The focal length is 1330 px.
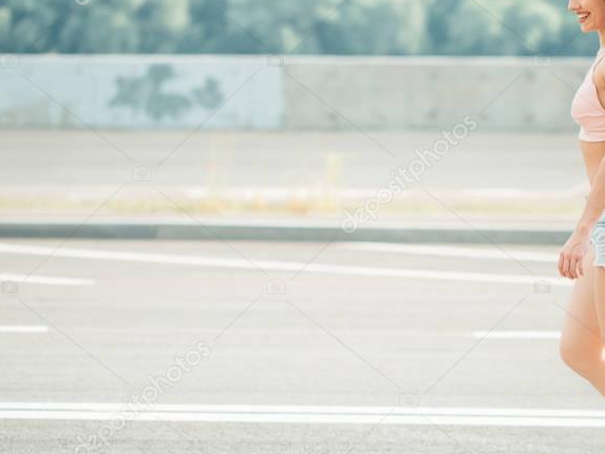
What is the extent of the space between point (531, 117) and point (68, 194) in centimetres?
1147

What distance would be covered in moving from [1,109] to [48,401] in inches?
742

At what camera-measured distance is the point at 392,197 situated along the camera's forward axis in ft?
49.8

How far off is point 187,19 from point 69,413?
47368mm

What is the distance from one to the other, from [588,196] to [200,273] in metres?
6.89

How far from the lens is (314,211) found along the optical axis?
14.3 metres

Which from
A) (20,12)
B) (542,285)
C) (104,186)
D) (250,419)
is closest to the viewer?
(250,419)

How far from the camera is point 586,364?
4.61m

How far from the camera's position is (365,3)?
55.2 meters

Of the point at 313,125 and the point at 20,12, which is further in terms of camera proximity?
the point at 20,12

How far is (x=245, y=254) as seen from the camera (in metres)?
12.2

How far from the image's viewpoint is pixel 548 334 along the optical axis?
8.30 meters

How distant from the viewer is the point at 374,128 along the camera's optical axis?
2399cm

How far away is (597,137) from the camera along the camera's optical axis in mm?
4358

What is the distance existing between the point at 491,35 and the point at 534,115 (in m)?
31.6

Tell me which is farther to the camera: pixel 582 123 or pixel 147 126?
pixel 147 126

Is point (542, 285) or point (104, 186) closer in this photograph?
point (542, 285)

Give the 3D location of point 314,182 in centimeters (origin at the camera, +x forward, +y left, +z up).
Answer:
(1635, -14, 55)

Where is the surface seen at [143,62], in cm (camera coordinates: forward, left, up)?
(2431, 290, 299)

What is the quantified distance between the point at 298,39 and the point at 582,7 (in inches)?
1994

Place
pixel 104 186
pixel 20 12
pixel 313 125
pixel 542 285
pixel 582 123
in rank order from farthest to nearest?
pixel 20 12 > pixel 313 125 > pixel 104 186 > pixel 542 285 > pixel 582 123

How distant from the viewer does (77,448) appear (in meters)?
5.59

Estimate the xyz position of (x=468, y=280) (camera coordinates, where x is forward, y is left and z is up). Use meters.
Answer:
(10.70, -1.34, -0.43)
